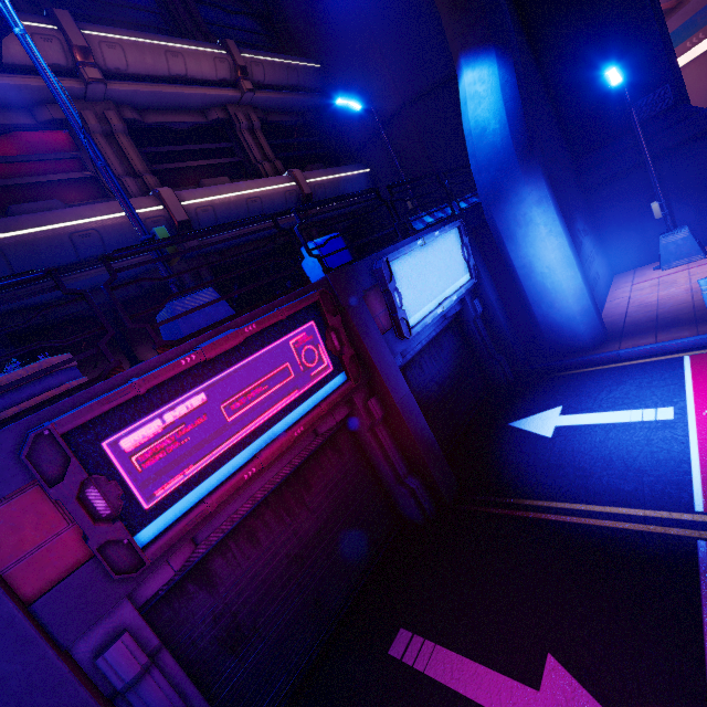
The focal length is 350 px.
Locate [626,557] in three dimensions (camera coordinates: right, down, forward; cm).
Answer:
(340, 254, 440)

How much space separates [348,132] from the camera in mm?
16000

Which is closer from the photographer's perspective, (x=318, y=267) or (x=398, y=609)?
(x=398, y=609)

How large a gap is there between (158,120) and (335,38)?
335 inches

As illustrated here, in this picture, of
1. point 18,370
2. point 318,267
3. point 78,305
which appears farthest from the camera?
point 78,305

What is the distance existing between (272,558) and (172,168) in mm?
11688

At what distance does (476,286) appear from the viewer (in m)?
9.79

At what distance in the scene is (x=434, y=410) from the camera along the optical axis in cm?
838

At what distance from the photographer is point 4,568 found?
9.81 ft

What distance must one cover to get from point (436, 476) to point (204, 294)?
5071 mm

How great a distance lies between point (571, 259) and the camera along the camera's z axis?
879cm

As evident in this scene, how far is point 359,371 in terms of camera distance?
5.63m

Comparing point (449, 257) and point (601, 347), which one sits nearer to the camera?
point (449, 257)

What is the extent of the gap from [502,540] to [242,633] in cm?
393

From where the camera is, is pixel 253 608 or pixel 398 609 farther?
pixel 398 609

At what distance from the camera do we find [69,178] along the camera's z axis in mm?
9242

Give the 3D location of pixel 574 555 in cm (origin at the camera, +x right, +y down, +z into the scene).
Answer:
(297, 270, 473)

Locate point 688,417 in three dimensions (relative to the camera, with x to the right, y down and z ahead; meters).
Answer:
(5.60, 1.06, 5.91)

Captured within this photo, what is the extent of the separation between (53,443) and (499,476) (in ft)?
22.2

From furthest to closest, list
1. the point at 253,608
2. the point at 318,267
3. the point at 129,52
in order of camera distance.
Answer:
the point at 129,52
the point at 318,267
the point at 253,608

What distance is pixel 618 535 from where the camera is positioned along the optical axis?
4.70 m

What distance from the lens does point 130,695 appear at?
3.48 m

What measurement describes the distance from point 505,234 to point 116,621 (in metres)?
10.2
